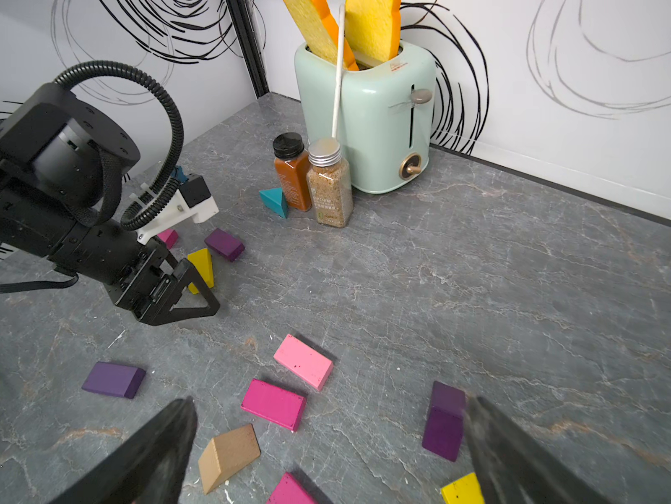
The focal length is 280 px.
Question: Answer this for the image: the light pink brick at (303,360) closer to the camera than the teal triangle at (274,201)? Answer yes or no.
Answer: yes

Question: What's the depth to the dark pink brick at (272,404)?
Answer: Somewhere near 28.0 cm.

Question: So how far away from us is the tan wedge at (228,456) in this picture?
Answer: Depth: 25.2 cm.

Question: From the camera's viewpoint, is the purple block at (443,421) closer in than the grey desk at (545,306)? Answer yes or no.
Answer: yes

Question: Find which of the yellow block at (462,488) and the spot at (347,415) lies farther from the camera.
Answer: That's the spot at (347,415).

